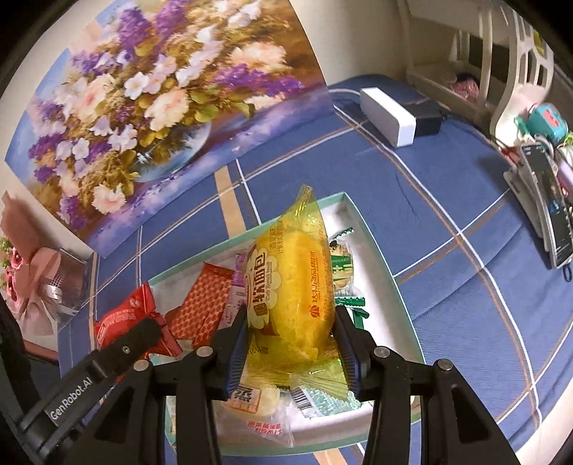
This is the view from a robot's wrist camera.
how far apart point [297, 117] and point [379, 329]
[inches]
13.3 inches
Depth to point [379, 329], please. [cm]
18.4 centimetres
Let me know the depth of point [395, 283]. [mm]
170 millimetres
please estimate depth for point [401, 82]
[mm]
332 millimetres
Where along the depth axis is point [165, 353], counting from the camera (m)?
0.133 metres
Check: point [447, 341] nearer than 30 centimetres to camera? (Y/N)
Y
